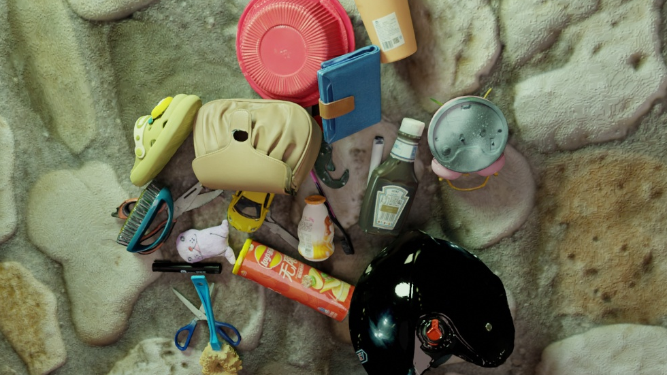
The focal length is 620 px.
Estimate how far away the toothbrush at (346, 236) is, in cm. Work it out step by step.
Edges: (314, 168), (351, 254)
Actual size across the view ≈ 16.2 cm
Size in pixels = √((351 - 314)² + (254 - 168)²) = 94 px
Distance from the camera = focal length · actual size / size in pixels = 620 · 16.2 / 94 = 106.9 cm
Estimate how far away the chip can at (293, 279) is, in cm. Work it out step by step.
Edges: (238, 254), (349, 305)
Actual size across the view ≈ 21.6 cm
Size in pixels = √((349 - 238)² + (305 - 254)²) = 122 px
Distance from the camera = focal length · actual size / size in pixels = 620 · 21.6 / 122 = 109.8 cm
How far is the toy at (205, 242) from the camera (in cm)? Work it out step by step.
Edges: (176, 249), (232, 249)
Actual size across the view ≈ 10.0 cm
Size in pixels = 232 - 176 = 56 px
Distance from the camera = focal length · actual size / size in pixels = 620 · 10.0 / 56 = 110.7 cm
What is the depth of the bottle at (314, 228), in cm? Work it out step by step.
Edges: (316, 194), (316, 261)
Actual size across the view ≈ 11.4 cm
Size in pixels = 261 - 194 = 67 px
Distance from the camera = focal length · actual size / size in pixels = 620 · 11.4 / 67 = 105.5 cm
